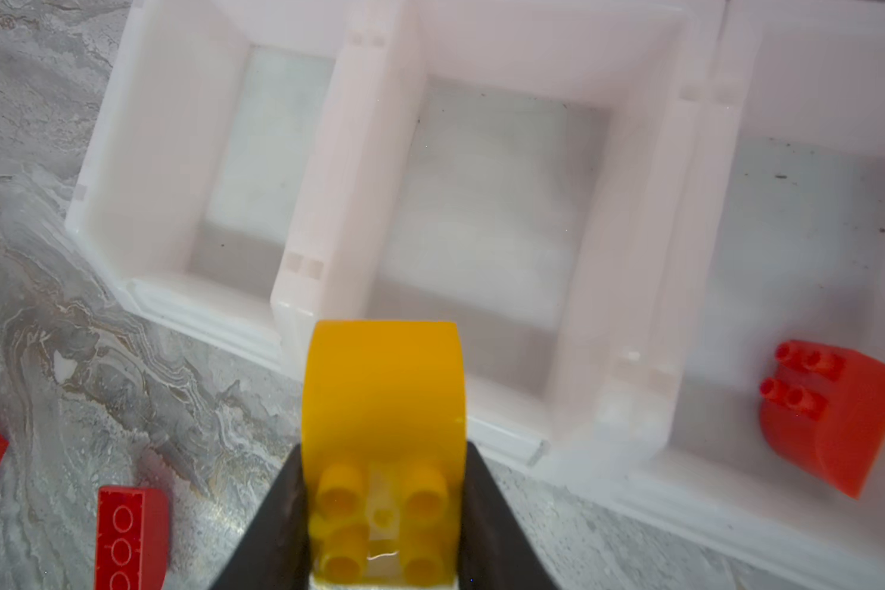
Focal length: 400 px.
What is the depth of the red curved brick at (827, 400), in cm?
15.3
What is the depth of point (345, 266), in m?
0.17
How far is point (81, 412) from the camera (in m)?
0.27
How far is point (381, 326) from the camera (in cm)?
8.9
